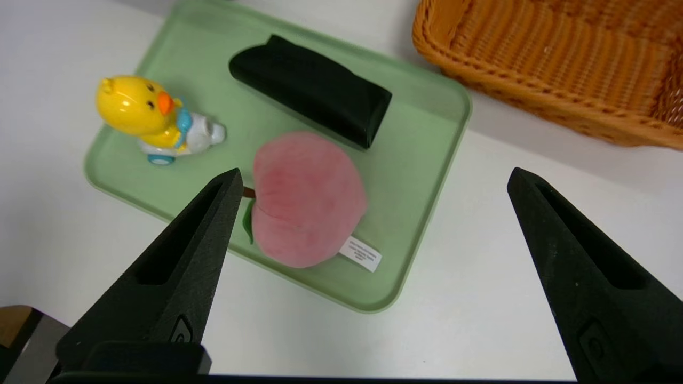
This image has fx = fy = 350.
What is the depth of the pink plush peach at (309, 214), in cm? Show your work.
Real size ≈ 12.2 cm
Edge pixels: (309, 133), (309, 266)
Size in pixels = 266 − 133 = 133 px
Depth = focal length × real size ÷ size in pixels = 350 × 12.2 ÷ 133 = 32.1 cm
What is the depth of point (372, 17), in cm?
42.0
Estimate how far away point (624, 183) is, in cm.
36.2
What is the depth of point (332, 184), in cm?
30.6
